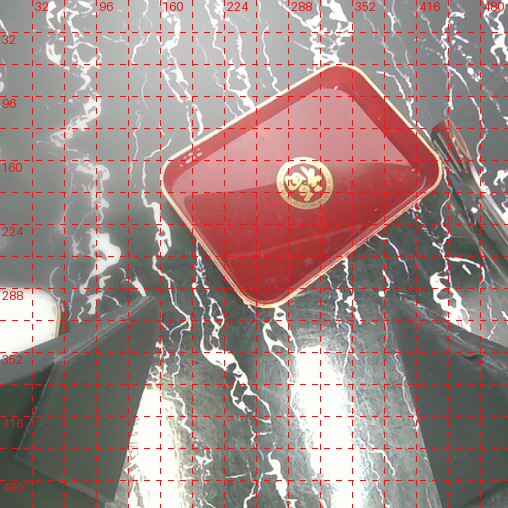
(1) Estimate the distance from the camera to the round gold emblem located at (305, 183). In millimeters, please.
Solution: 402 millimeters
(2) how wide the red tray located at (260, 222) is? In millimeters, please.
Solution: 169 millimeters
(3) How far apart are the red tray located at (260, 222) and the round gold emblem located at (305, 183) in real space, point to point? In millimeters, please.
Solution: 61 millimeters
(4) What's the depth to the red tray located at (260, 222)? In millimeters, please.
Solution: 386 millimeters
